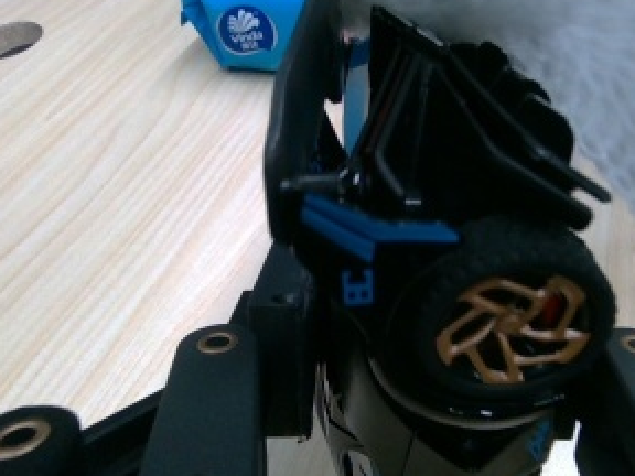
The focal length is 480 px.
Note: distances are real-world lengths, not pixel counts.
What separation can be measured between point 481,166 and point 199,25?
26.4 cm

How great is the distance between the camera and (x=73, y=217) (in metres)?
0.249

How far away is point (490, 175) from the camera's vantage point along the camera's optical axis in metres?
0.062

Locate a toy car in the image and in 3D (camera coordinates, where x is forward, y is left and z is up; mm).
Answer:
(442,232), at (61, -16, 1)

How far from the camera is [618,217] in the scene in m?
0.209

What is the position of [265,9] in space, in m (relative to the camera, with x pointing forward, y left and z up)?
(0.260, 0.028, 0.124)

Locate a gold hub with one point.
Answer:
(512,322)

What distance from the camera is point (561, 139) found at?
0.065 m

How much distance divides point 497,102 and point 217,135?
226 millimetres

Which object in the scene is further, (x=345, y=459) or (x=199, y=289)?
(x=199, y=289)

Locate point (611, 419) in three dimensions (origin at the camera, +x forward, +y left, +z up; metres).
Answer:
(0.063, -0.041, -0.025)

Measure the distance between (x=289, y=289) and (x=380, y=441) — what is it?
30 mm

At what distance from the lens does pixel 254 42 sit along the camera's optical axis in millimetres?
276

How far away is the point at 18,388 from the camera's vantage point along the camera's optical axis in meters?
0.198

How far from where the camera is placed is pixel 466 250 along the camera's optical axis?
0.060m

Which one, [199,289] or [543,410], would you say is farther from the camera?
[199,289]

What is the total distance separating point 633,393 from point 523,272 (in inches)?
0.84

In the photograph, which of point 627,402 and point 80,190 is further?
point 80,190

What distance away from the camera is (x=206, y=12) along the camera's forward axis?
0.274m
